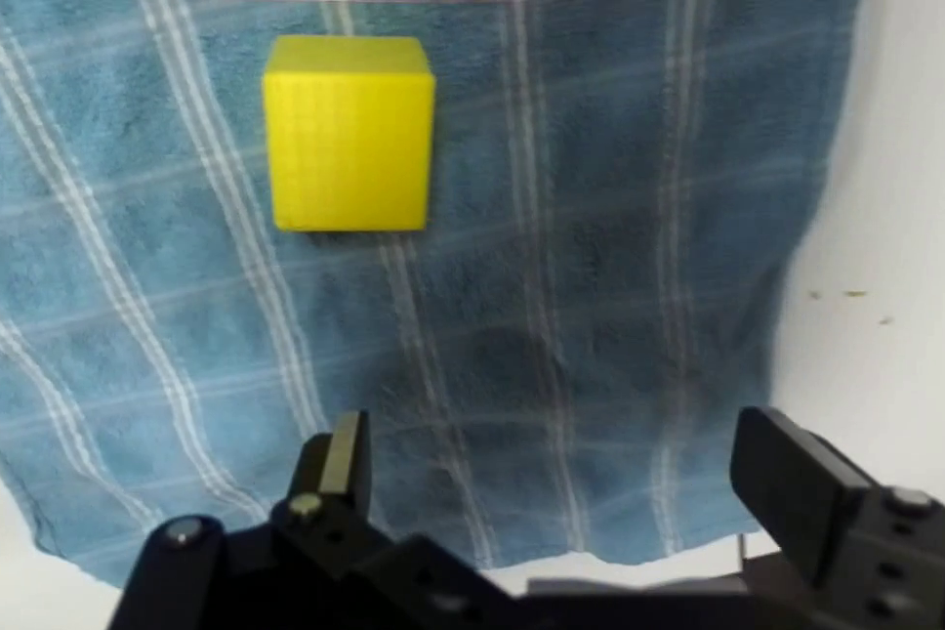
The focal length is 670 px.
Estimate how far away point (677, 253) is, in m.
0.29
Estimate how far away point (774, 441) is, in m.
0.15
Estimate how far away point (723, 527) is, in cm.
41.3
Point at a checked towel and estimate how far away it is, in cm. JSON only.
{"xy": [124, 292], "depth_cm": 28.7}
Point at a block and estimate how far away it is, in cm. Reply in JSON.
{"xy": [349, 147], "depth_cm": 20.2}
